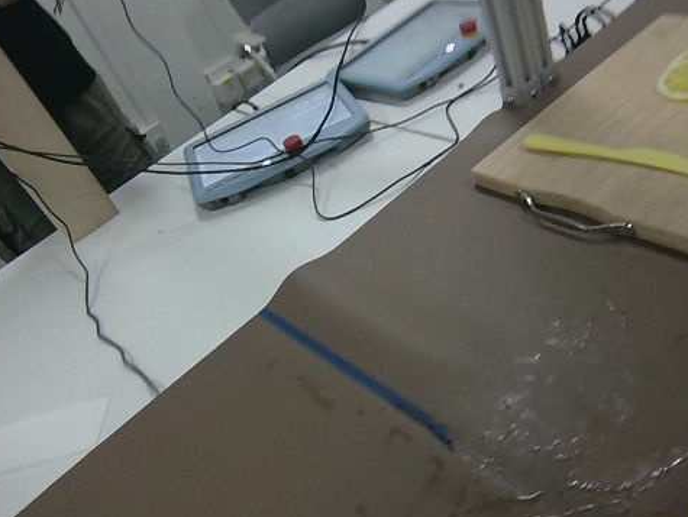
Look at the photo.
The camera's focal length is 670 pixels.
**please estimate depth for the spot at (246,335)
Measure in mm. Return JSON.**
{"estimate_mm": 594}

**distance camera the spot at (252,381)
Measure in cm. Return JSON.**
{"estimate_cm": 55.2}

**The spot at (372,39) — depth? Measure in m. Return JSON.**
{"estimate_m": 1.077}

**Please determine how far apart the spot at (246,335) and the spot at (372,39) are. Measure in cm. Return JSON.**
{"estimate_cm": 65.0}

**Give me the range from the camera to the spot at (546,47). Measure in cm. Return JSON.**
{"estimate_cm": 70.6}

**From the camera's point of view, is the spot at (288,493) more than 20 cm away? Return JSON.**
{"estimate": true}

